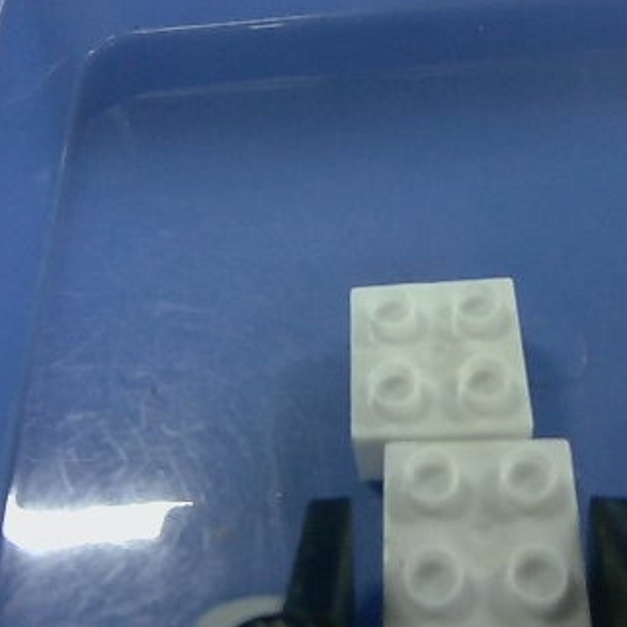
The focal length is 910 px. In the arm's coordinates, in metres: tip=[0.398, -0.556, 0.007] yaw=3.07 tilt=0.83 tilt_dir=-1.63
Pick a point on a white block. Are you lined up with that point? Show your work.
White block: pixel (483, 565)
Spot straight below the gripper: (469, 551)
Gap right in the picture ~ 0.001 m
Gap up in the picture ~ -0.009 m
Picture right, in the arm's axes = (cos(yaw), sin(yaw)) = (cos(3.07), sin(3.07)) = (-0.997, 0.072)
Picture up, in the arm's axes = (-sin(yaw), cos(yaw)) = (-0.072, -0.997)
Move = gap right * picture right + gap up * picture up = 0.001 * (-0.997, 0.072) + (-0.009) * (-0.072, -0.997) = (0.000, 0.009) m
New position = tip + move = (0.398, -0.556) + (0.000, 0.009) = (0.398, -0.547) m
Length of the move = sqrt(0.000**2 + 0.009**2) = 0.009 m
Lined up (within 0.02 m)? 0.009 < 0.02, so yes
